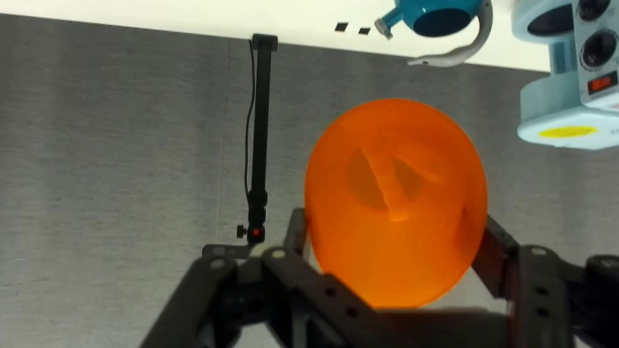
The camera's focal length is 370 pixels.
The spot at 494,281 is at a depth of 13.4 cm.
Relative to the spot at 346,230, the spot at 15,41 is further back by 95.5 cm.
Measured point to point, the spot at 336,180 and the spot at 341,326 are 8.1 cm apart.
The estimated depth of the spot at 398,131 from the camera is 15.7 cm.
